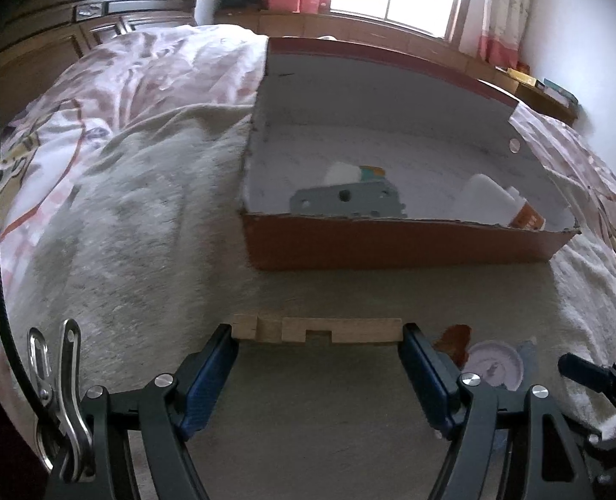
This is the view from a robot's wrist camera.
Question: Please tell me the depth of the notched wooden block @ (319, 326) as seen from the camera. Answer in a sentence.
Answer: I'd say 10.8 cm.

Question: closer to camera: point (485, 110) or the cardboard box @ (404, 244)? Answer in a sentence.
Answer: The cardboard box @ (404, 244) is closer.

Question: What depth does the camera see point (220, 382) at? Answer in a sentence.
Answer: Point (220, 382) sits about 8.9 cm away.

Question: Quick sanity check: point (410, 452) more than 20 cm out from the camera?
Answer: No.

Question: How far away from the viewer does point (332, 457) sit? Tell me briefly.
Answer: 9.6 cm or so.

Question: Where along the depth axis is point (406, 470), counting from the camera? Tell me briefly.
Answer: About 9.1 cm from the camera.

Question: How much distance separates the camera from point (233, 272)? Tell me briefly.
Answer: Around 14.5 cm.

